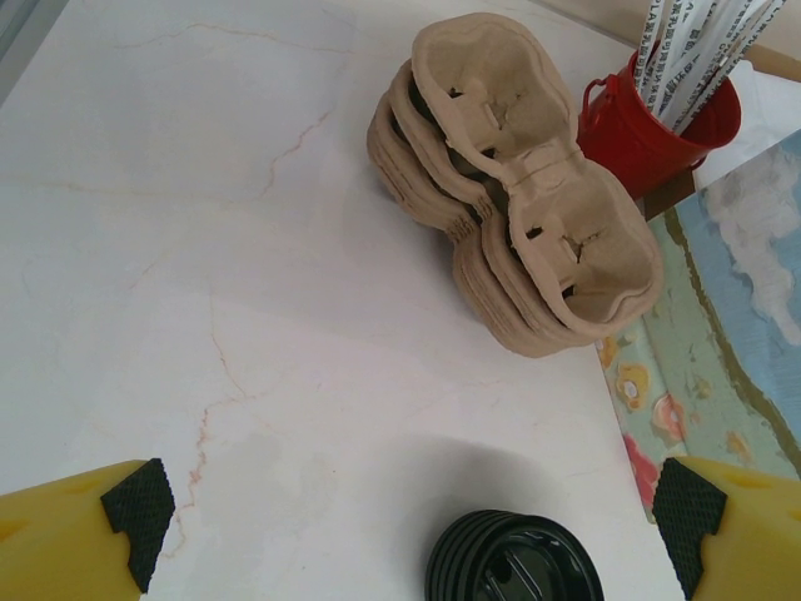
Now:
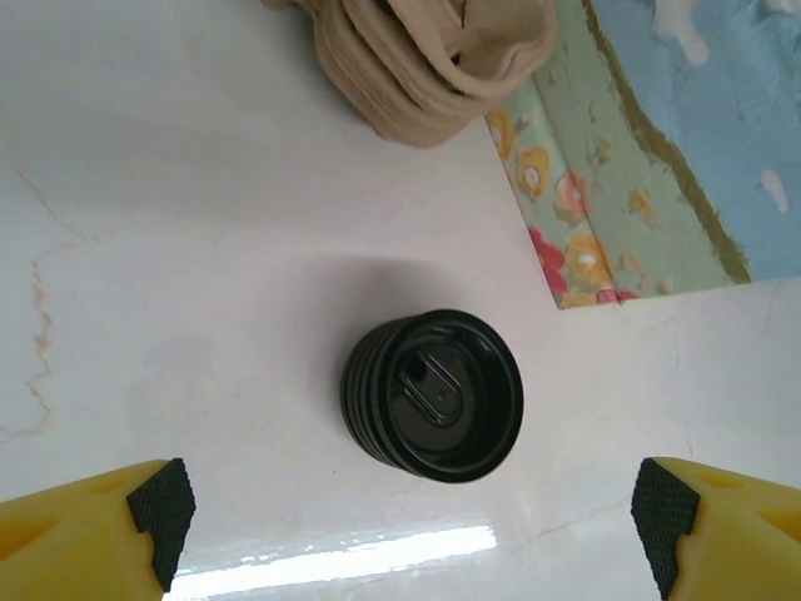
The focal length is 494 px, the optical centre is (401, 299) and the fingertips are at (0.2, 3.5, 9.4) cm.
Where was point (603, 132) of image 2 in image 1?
[703, 372]
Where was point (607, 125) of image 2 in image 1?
[706, 368]
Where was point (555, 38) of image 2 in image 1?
[660, 286]
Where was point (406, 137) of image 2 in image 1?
[517, 347]
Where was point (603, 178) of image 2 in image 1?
[701, 412]
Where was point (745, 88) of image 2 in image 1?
out of view
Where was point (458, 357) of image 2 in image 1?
[544, 565]
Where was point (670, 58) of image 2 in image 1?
[767, 331]
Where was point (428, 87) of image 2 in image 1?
[545, 321]
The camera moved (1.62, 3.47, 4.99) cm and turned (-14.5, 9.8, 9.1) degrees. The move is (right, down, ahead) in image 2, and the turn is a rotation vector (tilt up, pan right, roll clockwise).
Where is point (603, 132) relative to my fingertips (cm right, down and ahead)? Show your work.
In image 1: (703, 372)
Lens distortion: small
Without the rotation = (703, 372) rotated by (14.5, -9.8, -9.1) degrees = (596, 207)
Parallax in y = 207 − 132 = 75 px
Pixels from centre = 207 − 299 = -92 px
Depth = (focal length × move down − pixels from centre × move ahead) ÷ parallax = (494 × 3.47 − (-92) × 4.99) ÷ 75 = (1714.18 − (-459.08)) ÷ 75 = 2173.26 ÷ 75 = 29.0 cm
Right of the camera ≈ 12.0 cm
Down from the camera ≈ -9.9 cm
From the fingertips = (right, down, depth) − fingertips = (12.0, -9.9, 29.0) − (0.2, 3.5, 9.4) = (11.8, -13.4, 19.6) cm
Between the fingers? no
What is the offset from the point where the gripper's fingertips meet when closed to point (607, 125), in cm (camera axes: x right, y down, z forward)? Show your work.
In image 1: (706, 368)
Lens distortion: small
Without the rotation = (706, 368) rotated by (14.5, -9.8, -9.1) degrees = (598, 203)
Parallax in y = 203 − 125 = 78 px
Pixels from centre = 203 − 299 = -96 px
Depth = (focal length × move down − pixels from centre × move ahead) ÷ parallax = (494 × 3.47 − (-96) × 4.99) ÷ 78 = (1714.18 − (-479.04)) ÷ 78 = 2193.22 ÷ 78 = 28.1 cm
Right of the camera ≈ 11.9 cm
Down from the camera ≈ -10.0 cm
From the fingertips = (right, down, depth) − fingertips = (11.9, -10.0, 28.1) − (0.2, 3.5, 9.4) = (11.7, -13.5, 18.7) cm
Between the fingers? no
